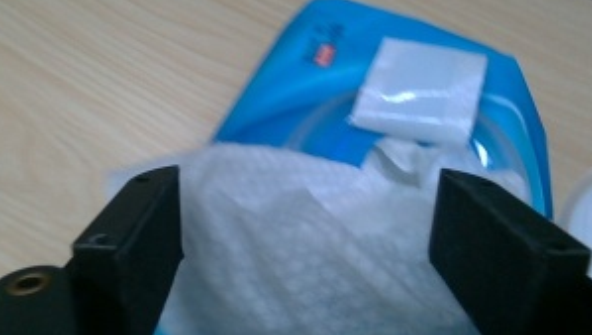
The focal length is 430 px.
### What distance separates the spot at pixel (355, 98) from the camera, in mm?
Maybe 152 mm.

### Length of the straight line joining the spot at pixel (246, 96) and the spot at pixel (129, 266), in mm?
104 mm

### Give the depth of the spot at pixel (129, 266) relative to the camera. [mm]
About 66 mm from the camera.

### Compute the depth of the spot at pixel (135, 133) in camera coordinates. [mm]
I'd say 216 mm.

### From the camera's point of view, is the spot at pixel (246, 96) or the spot at pixel (90, 294) farther away?
That would be the spot at pixel (246, 96).

